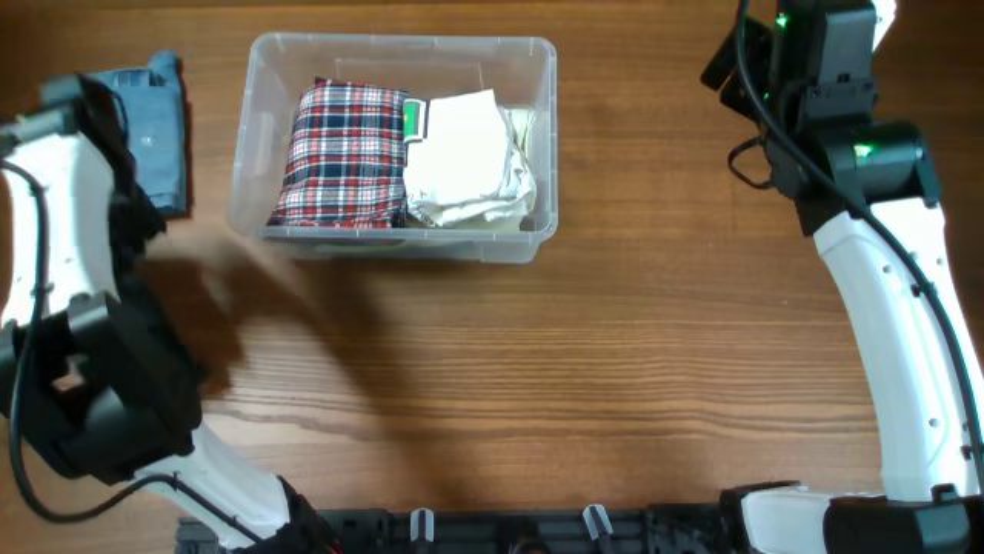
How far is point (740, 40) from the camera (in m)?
0.608
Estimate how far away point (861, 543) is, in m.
0.442
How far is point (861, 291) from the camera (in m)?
0.443
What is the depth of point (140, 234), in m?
0.726
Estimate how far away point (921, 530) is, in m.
0.379
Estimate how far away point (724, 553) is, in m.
0.722
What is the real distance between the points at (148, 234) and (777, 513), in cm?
66.8
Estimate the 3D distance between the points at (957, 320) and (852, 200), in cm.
9.2
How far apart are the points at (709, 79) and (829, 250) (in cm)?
23.9
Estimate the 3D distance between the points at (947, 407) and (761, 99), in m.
0.286
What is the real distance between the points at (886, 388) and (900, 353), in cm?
2.8
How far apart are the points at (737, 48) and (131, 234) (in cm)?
61.4
